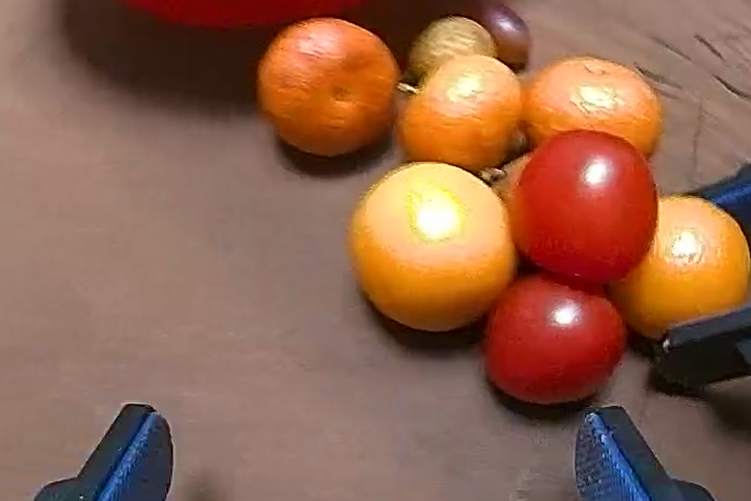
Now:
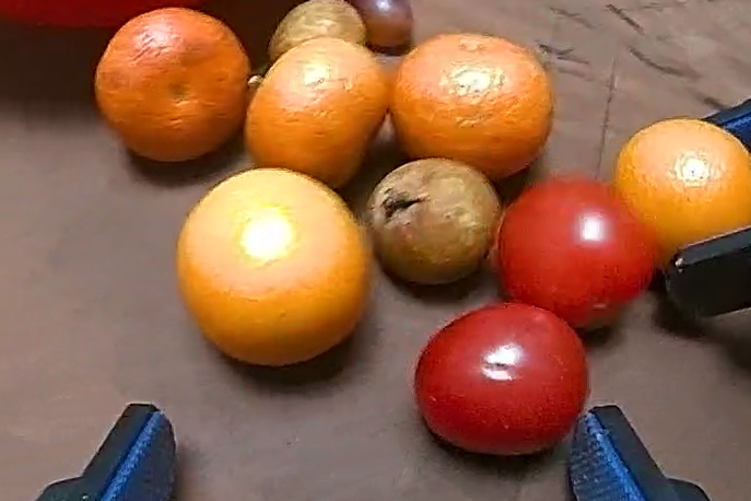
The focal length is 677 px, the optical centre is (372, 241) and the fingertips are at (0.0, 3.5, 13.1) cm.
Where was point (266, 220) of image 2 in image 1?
[437, 205]
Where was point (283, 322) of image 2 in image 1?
[453, 289]
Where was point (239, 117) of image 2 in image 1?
[391, 119]
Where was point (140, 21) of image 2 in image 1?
[302, 28]
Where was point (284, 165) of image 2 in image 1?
[442, 161]
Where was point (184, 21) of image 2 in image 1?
[345, 31]
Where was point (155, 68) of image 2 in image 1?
[321, 71]
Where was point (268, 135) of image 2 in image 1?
[425, 135]
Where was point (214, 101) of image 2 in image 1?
[371, 103]
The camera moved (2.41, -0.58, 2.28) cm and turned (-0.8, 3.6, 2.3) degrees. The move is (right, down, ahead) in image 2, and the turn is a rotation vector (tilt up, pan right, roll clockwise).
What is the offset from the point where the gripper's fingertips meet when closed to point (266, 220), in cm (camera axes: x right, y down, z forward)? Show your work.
Same point in image 1: (437, 205)
Lens distortion: small
Without the rotation = (437, 205) rotated by (0.8, -3.6, -2.3) degrees = (393, 194)
Shift in x = 393 - 266 = 127 px
Pixels from centre = 393 - 372 = 21 px
Depth = (focal length · move right - pixels from centre · move ahead) / shift = (677 · 2.41 - 21 · 2.28) / 127 = (1631.57 - 47.88) / 127 = 1583.69 / 127 = 12.5 cm
Right of the camera = (x - centre x) · depth / focal length = (266 - 372) · 12.5 / 677 = -2.0 cm
Down from the camera = (y - centre y) · depth / focal length = (220 - 241) · 12.5 / 677 = -0.4 cm
From the fingertips = (right, down, depth) - fingertips = (-2.0, -0.4, 12.5) - (0.0, 3.5, 13.1) = (-2.0, -3.9, -0.6) cm
Would the fingertips close on that exact spot? no
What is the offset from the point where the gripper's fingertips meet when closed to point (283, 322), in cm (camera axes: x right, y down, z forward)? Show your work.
Same point in image 1: (453, 289)
Lens distortion: small
Without the rotation = (453, 289) rotated by (0.8, -3.6, -2.3) degrees = (412, 277)
Shift in x = 412 - 283 = 129 px
Pixels from centre = 412 - 372 = 40 px
Depth = (focal length · move right - pixels from centre · move ahead) / shift = (677 · 2.41 - 40 · 2.28) / 129 = (1631.57 - 91.2) / 129 = 1540.37 / 129 = 11.9 cm
Right of the camera = (x - centre x) · depth / focal length = (283 - 372) · 11.9 / 677 = -1.6 cm
Down from the camera = (y - centre y) · depth / focal length = (322 - 241) · 11.9 / 677 = 1.4 cm
From the fingertips = (right, down, depth) - fingertips = (-1.6, 1.4, 11.9) - (0.0, 3.5, 13.1) = (-1.6, -2.1, -1.2) cm
Would the fingertips close on that exact spot? no
